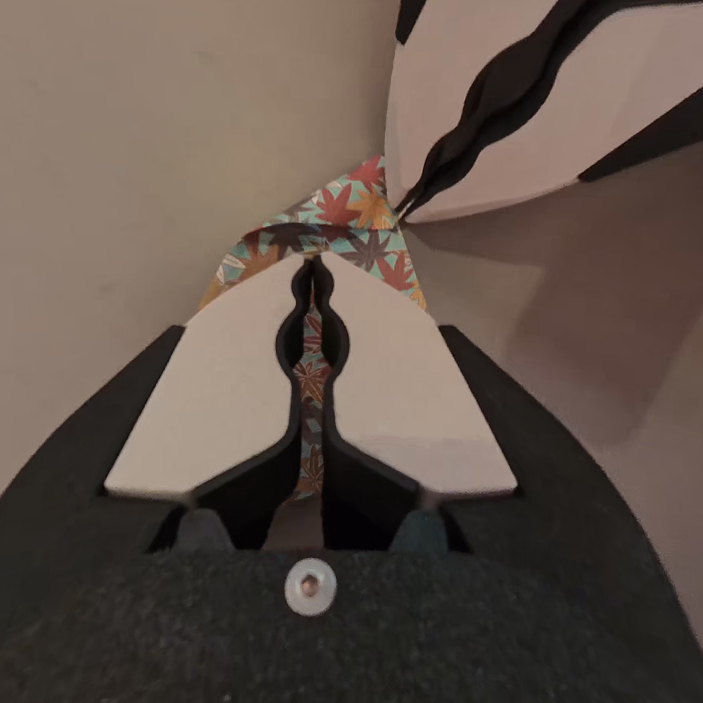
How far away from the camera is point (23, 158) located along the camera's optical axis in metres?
0.15

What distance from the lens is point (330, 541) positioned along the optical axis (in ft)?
0.53

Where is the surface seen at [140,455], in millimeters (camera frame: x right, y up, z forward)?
(-34, -16, 68)

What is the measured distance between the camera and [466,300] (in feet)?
0.52

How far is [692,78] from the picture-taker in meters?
0.09

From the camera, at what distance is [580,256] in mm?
159

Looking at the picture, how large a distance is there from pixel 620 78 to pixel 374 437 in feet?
0.31

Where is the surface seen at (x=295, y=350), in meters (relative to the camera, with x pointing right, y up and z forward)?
(-0.014, 0.001, 0.104)

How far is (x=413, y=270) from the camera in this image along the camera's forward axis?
156 millimetres

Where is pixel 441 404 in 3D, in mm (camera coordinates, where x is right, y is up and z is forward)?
(16, -8, 80)

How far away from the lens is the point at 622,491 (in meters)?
0.16

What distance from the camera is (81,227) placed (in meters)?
0.15

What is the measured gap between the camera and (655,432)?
0.16m

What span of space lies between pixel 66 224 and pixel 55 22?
84mm

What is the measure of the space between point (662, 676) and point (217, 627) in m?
0.05
